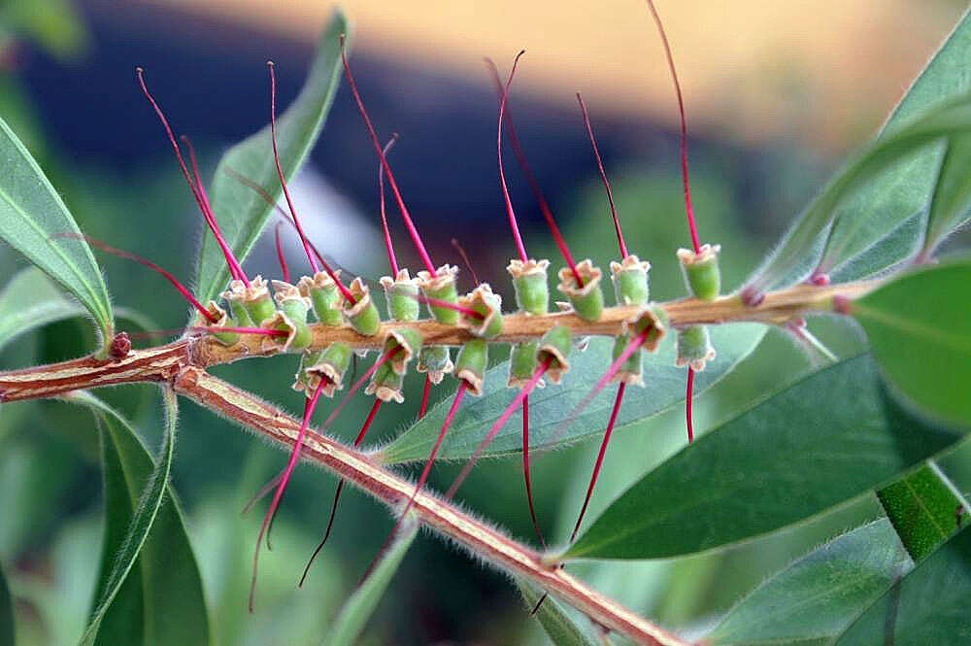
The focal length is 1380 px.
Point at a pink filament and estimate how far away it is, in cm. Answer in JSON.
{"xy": [385, 164], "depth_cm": 14.6}
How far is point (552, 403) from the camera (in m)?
0.145
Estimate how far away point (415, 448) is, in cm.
14.2
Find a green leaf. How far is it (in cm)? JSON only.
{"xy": [767, 468], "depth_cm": 11.9}
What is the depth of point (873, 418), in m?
0.116
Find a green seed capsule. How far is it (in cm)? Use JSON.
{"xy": [585, 293], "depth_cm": 12.5}
